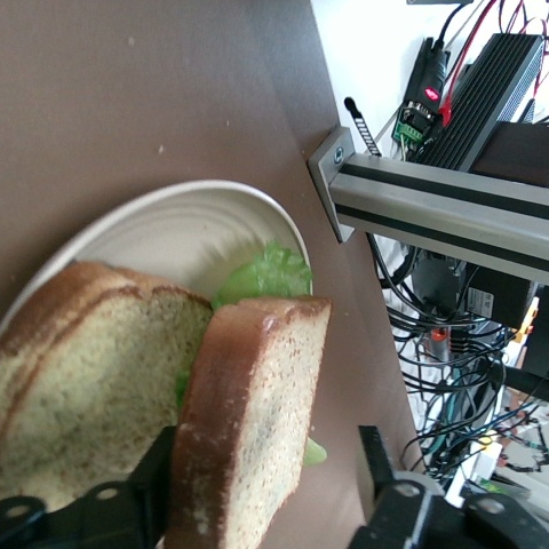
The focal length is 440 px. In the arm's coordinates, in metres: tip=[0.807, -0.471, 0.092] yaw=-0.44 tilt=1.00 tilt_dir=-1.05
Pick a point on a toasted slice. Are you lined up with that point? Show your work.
Toasted slice: at (247, 405)
Where the gripper would land if lowered straight down: (271, 446)
Offset right in the image ≈ -0.012 m
Offset up in the image ≈ 0.037 m
Image right, in the arm's axes = (cos(yaw), sin(yaw)) = (cos(-0.44), sin(-0.44)) = (0.905, -0.426)
Image up, in the arm's axes = (-sin(yaw), cos(yaw)) = (0.426, 0.905)
Move = offset right × image right + offset up × image up = -0.012 × (0.905, -0.426) + 0.037 × (0.426, 0.905) = (0.005, 0.039) m
New position = tip + move = (0.807, -0.471) + (0.005, 0.039) = (0.812, -0.432) m
Distance to move = √(0.005² + 0.039²) = 0.039 m
Lined up (within 0.02 m)? 0.039 ≥ 0.02, so no
